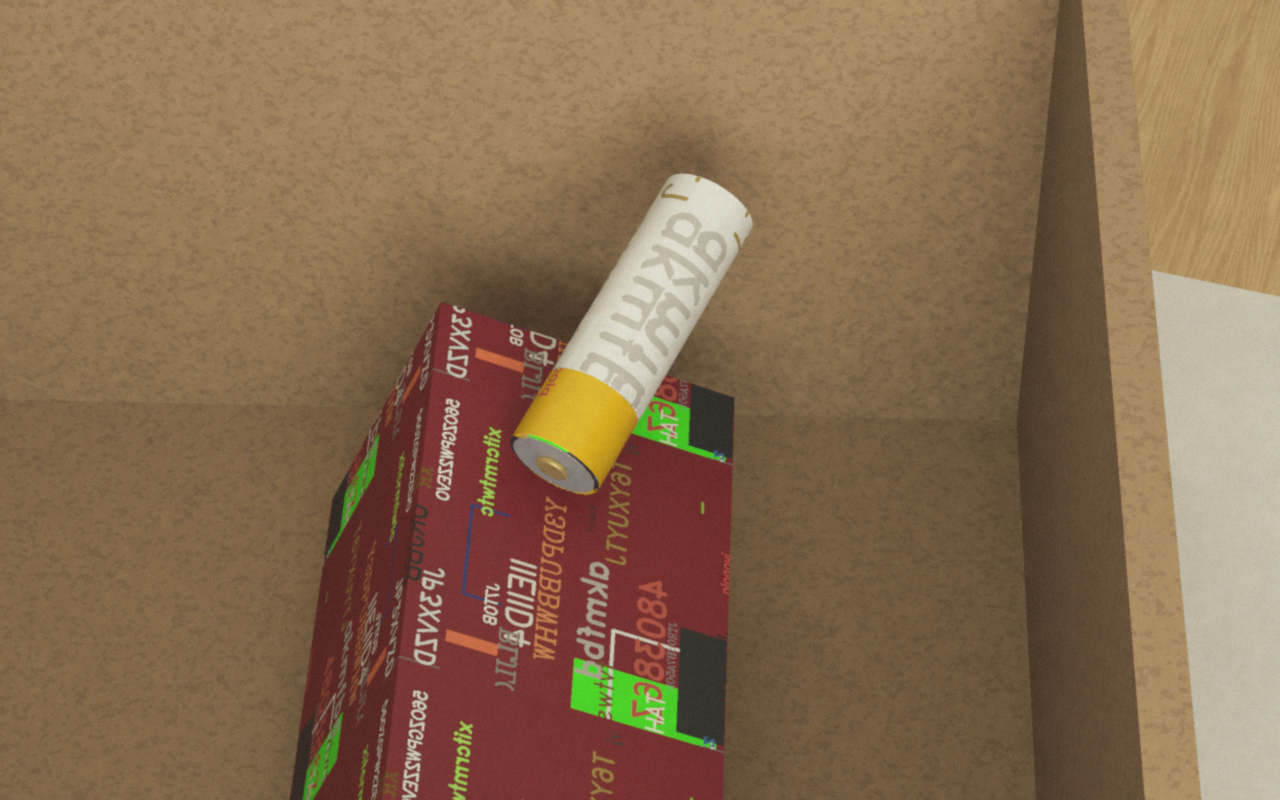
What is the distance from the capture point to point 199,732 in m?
0.74

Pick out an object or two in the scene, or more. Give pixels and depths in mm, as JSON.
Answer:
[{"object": "battery", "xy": [631, 334], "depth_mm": 677}]

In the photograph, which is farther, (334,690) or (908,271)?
(908,271)

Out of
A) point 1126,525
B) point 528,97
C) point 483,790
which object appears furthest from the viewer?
point 528,97

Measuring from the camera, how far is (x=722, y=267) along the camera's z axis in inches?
27.27

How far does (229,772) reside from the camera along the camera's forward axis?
737mm

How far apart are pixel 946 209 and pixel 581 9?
101mm

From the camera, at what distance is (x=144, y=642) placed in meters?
0.76

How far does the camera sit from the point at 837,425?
808mm

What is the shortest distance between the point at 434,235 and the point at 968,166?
0.414ft

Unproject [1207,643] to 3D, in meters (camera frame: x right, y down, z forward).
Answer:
(0.132, 0.057, 0.763)

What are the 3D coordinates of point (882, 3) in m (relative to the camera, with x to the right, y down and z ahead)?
(0.053, -0.086, 0.713)

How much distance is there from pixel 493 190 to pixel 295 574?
0.340ft

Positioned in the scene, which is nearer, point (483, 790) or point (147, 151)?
point (483, 790)

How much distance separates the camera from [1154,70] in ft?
7.36

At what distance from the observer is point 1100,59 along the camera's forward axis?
64.7 centimetres

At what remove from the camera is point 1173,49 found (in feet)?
7.41

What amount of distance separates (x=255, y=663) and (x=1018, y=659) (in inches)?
6.95
